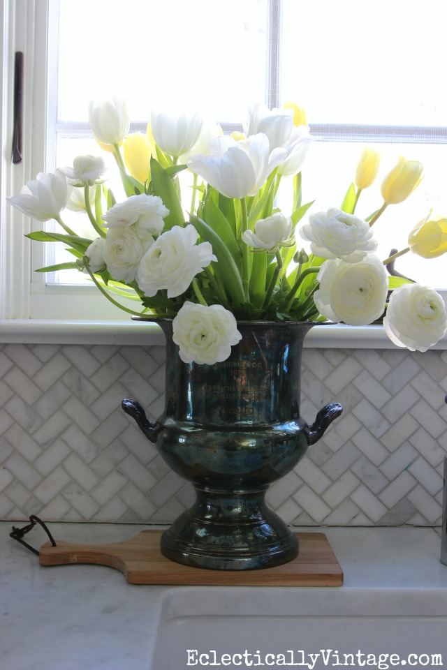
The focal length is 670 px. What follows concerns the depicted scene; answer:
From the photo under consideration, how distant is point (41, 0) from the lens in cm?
127

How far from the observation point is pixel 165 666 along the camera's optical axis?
83 cm

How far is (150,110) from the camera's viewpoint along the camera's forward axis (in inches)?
34.6

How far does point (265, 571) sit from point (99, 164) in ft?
1.91

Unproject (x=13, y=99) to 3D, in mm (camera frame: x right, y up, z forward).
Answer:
(-388, 435, 1246)

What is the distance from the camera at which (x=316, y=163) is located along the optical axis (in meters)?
1.31

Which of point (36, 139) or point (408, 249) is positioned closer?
point (408, 249)

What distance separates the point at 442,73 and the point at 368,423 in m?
0.71

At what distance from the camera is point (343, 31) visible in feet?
4.33

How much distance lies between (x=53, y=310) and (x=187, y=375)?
0.46m

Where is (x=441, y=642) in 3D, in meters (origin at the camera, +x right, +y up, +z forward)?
(0.30, -0.42, 0.92)

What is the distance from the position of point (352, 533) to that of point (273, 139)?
67cm

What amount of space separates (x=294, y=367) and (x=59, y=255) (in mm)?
580

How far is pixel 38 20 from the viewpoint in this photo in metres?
1.27

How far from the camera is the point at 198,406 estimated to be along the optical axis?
91 cm

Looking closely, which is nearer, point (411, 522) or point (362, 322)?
point (362, 322)

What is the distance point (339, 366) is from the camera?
1180 mm

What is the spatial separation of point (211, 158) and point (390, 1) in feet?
2.54

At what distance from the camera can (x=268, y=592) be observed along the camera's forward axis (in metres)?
0.89

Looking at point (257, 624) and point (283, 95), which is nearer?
point (257, 624)

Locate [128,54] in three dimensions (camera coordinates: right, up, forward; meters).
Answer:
(-0.18, 0.54, 1.30)
